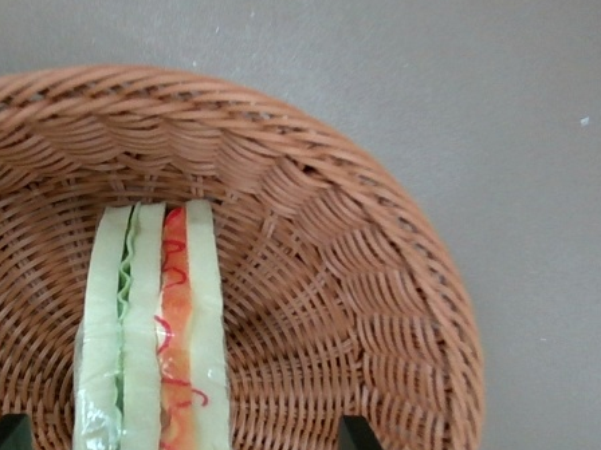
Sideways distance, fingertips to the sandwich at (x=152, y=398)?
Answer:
left 0.5 inches
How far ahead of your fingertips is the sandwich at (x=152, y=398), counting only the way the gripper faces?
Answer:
0.3 inches
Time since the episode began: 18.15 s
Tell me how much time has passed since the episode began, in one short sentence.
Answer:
18.15 s have passed since the episode began.
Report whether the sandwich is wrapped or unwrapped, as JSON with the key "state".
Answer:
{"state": "wrapped"}
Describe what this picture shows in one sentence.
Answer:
A wrapped sandwich with green and orange-red fillings lies in a round brown wicker basket on a plain grey surface, with dark gripper tips at the bottom edge.
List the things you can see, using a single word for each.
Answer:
basket, sandwich, gripper
